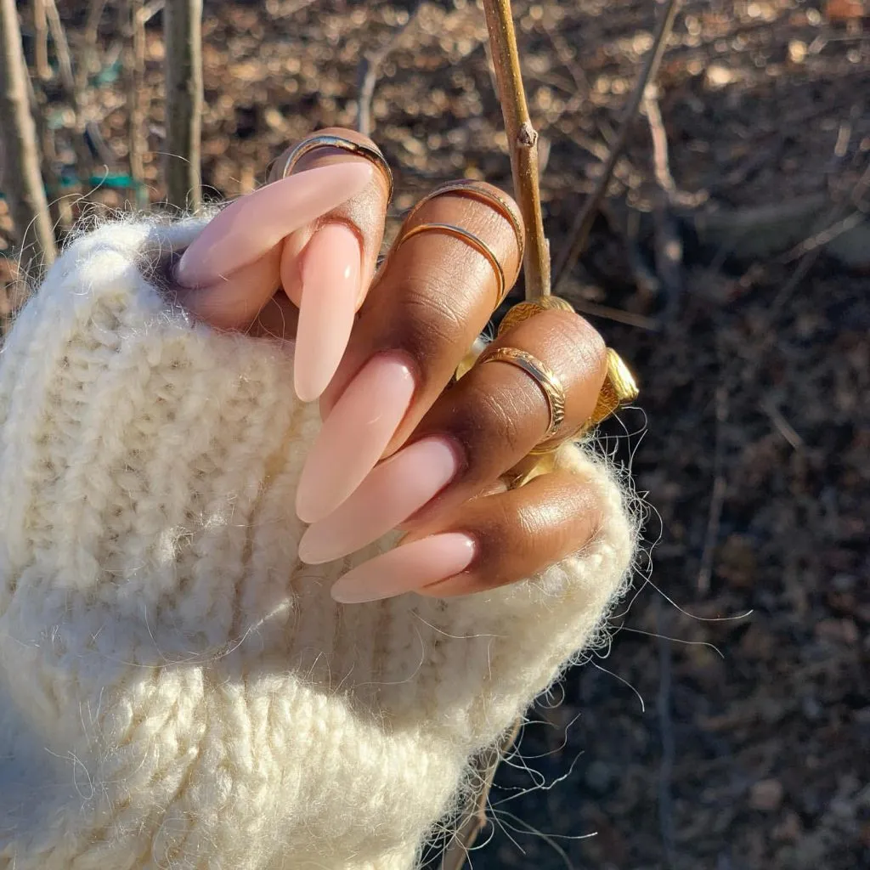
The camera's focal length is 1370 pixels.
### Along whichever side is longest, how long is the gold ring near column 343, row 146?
Approx. 1.6 centimeters

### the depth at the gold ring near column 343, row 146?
Approx. 22.6 centimeters

